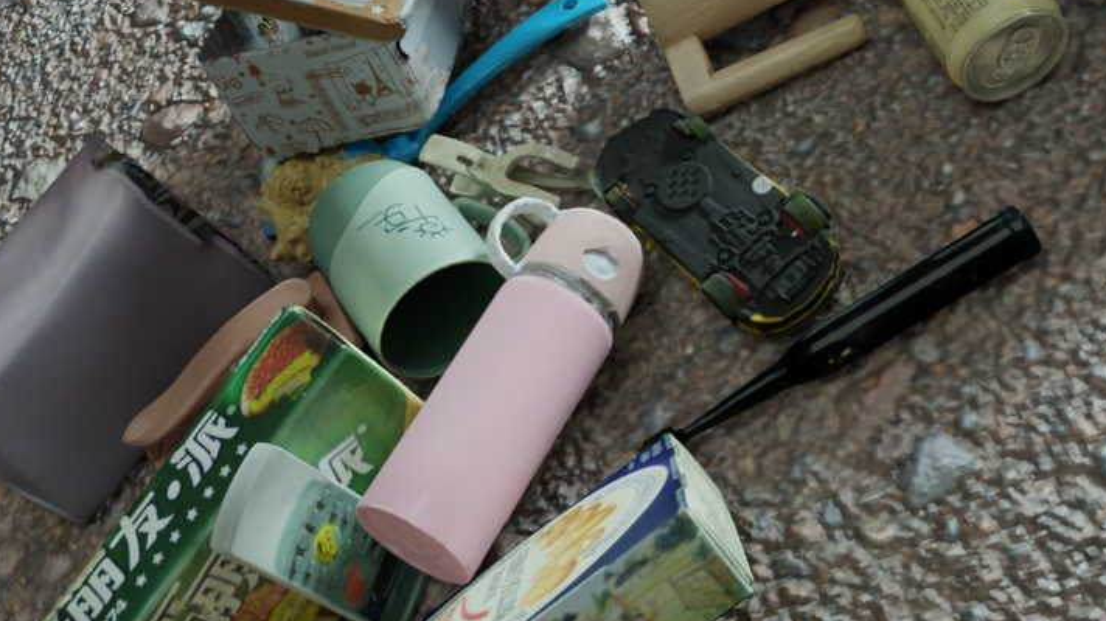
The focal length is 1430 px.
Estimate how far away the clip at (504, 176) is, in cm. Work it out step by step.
Edges: (418, 157), (583, 170)
Physical span parallel to the image plane ≈ 9.5 cm
Span in pixels = √((583 − 418)² + (170 − 157)²) = 166 px
Distance from the camera = focal length × physical span ÷ span in pixels = 1430 × 9.5 ÷ 166 = 81.8 cm
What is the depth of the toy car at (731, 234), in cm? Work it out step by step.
Edges: (627, 126), (821, 306)
Physical span parallel to the image plane ≈ 13.6 cm
Span in pixels = √((821 − 627)² + (306 − 126)²) = 265 px
Distance from the camera = focal length × physical span ÷ span in pixels = 1430 × 13.6 ÷ 265 = 73.4 cm
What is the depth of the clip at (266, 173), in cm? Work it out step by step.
Edges: (272, 158), (264, 236)
Physical span parallel to the image plane ≈ 5.0 cm
Span in pixels = √((272 − 264)² + (236 − 158)²) = 78 px
Distance from the camera = focal length × physical span ÷ span in pixels = 1430 × 5.0 ÷ 78 = 91.7 cm
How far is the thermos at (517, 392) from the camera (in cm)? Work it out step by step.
Edges: (588, 208), (417, 570)
Physical span parallel to the image plane ≈ 20.0 cm
Span in pixels = √((588 − 417)² + (570 − 208)²) = 400 px
Distance from the camera = focal length × physical span ÷ span in pixels = 1430 × 20.0 ÷ 400 = 71.5 cm
